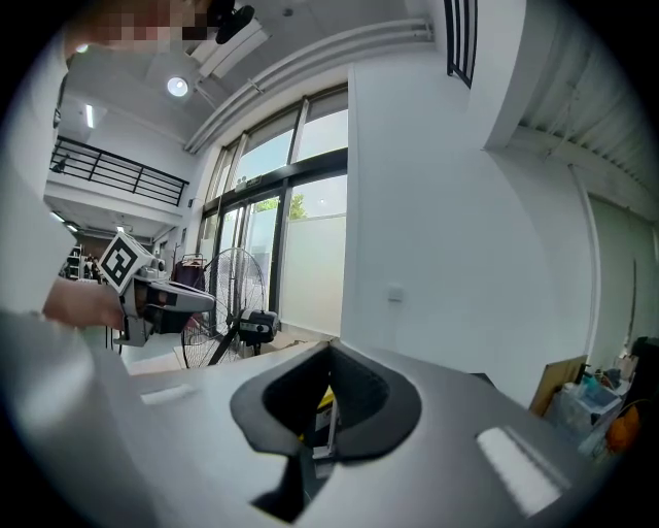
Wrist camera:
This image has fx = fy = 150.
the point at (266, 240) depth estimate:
1.86 meters
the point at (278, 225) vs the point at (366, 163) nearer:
The point at (366, 163)
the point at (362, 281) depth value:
1.07 meters
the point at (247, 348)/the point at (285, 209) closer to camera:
The point at (247, 348)
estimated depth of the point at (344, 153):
1.35 meters
